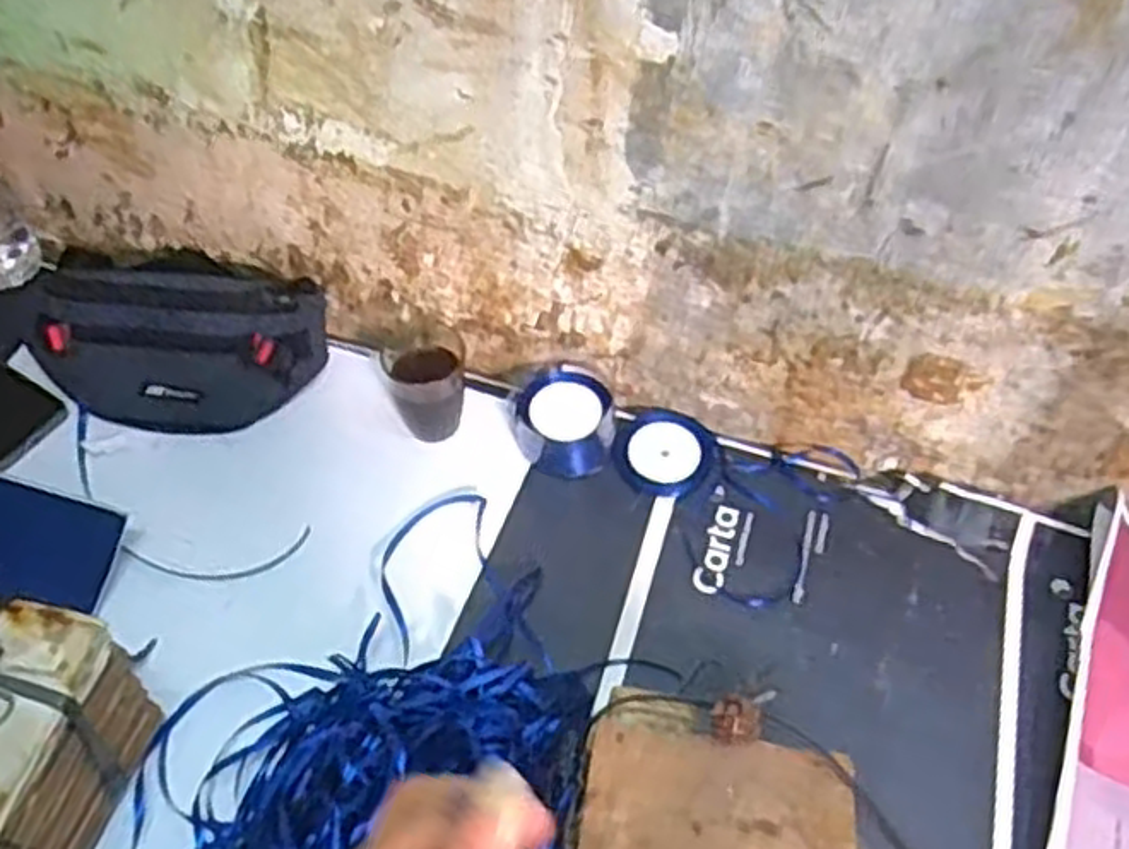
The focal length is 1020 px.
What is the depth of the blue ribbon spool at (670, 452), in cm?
86.0
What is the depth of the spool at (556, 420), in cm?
85.6
